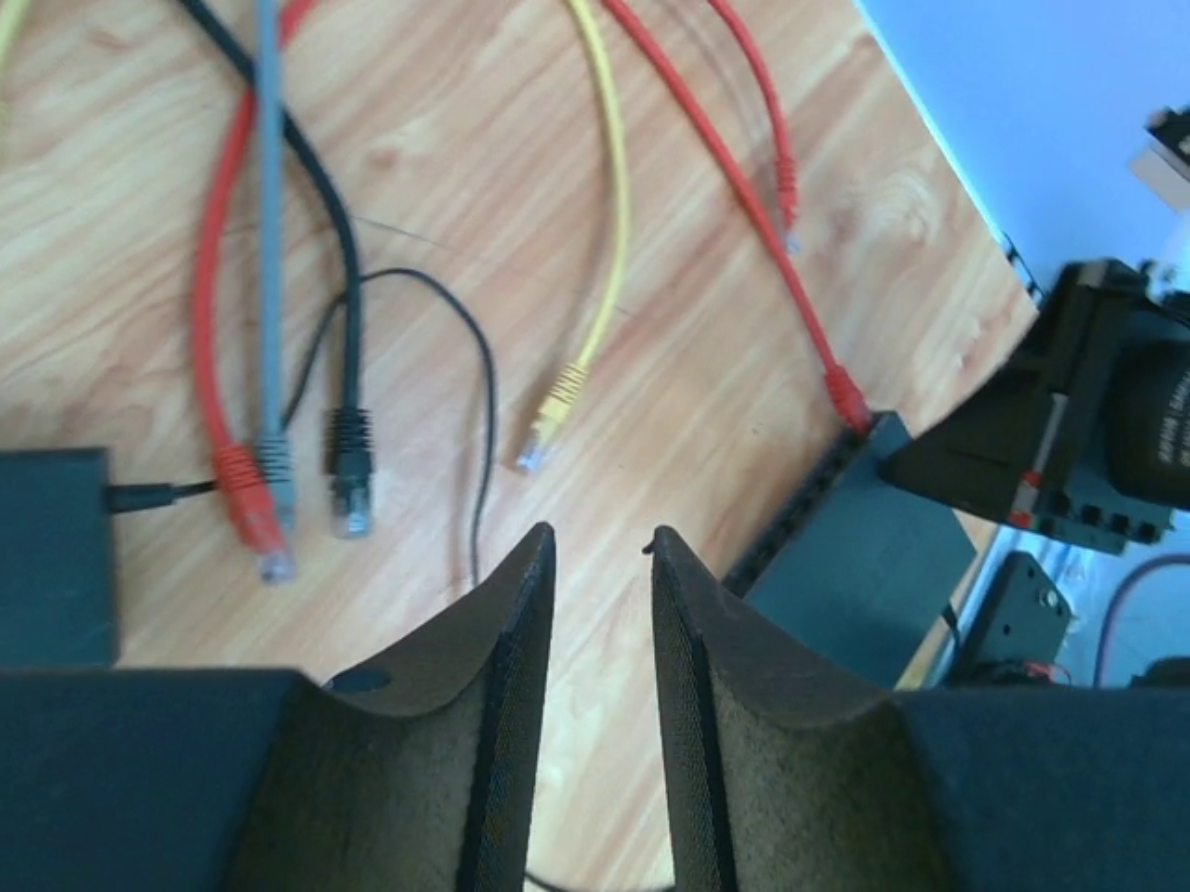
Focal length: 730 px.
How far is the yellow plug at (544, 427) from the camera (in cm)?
29.3
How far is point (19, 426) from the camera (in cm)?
20.2
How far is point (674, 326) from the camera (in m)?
0.317
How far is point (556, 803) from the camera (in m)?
0.283
